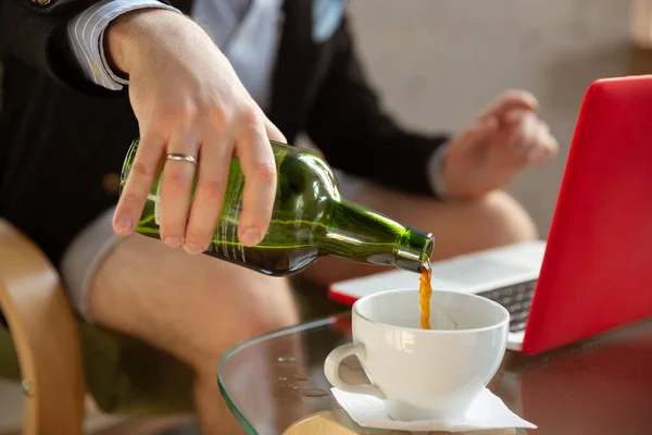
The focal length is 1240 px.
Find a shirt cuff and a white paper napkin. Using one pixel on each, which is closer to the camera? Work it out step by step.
Shirt cuff: at (438, 172), depth ~ 142.7 cm
White paper napkin: at (471, 421), depth ~ 81.9 cm
Depths: 81.9 < 142.7
Answer: white paper napkin
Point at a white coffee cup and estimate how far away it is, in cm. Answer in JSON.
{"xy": [424, 352], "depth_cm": 78.3}
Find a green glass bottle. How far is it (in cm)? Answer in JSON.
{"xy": [301, 221], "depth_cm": 88.6}
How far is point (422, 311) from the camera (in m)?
0.83
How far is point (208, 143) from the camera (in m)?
0.79
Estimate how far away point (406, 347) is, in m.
0.79
